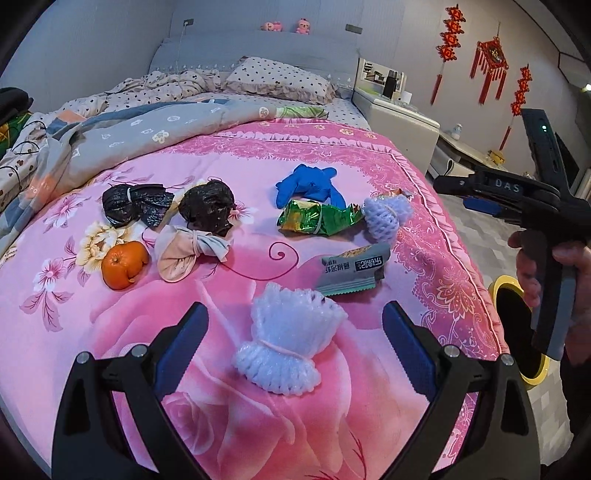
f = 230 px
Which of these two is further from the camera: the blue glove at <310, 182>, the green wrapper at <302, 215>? The blue glove is more distant.
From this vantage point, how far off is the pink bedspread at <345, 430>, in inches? Approximately 4.6 in.
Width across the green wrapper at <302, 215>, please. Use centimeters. Somewhere near 3.8 cm.
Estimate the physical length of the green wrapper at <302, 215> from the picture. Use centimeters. 9.8 cm.
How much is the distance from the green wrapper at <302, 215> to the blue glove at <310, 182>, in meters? Looks like 0.100 m.
